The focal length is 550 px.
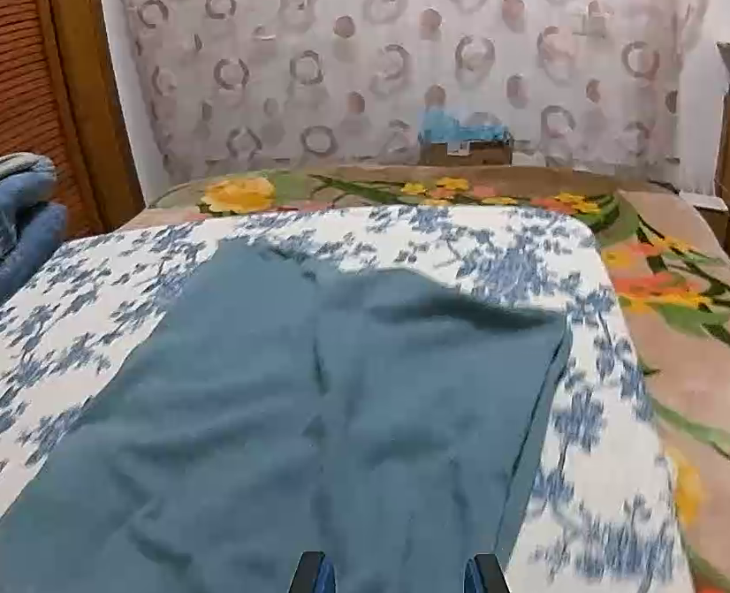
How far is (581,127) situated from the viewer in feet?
6.346

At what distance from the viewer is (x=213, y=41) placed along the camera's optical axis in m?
2.093

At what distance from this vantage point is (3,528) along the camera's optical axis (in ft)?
0.611

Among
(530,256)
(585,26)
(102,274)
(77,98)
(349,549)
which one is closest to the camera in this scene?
(349,549)

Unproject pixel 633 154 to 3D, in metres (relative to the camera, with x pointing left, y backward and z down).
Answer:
(-0.991, -1.913, -0.597)

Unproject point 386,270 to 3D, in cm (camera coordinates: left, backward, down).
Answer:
(-1.3, -33.6, -1.6)

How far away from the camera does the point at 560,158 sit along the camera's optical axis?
2.004 m

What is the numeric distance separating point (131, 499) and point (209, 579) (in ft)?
0.191

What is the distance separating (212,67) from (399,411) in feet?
7.480

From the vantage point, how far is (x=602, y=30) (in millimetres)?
1746

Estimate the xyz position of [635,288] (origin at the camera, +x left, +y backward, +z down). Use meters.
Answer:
(-0.455, -0.872, -0.033)

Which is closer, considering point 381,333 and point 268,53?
point 381,333

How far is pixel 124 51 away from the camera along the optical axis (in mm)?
2142

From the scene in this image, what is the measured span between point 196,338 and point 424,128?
6.272ft

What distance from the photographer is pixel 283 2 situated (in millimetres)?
1969

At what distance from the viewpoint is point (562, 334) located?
0.882 feet

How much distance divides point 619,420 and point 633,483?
0.037m

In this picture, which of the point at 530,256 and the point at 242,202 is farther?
the point at 242,202

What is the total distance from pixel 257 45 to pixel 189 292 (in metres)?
2.049

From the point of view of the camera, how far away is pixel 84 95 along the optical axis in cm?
142.3

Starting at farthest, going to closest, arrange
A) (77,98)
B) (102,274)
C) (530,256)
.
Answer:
(77,98) → (102,274) → (530,256)

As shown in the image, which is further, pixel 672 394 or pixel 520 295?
pixel 672 394

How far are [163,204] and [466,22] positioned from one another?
1260 millimetres
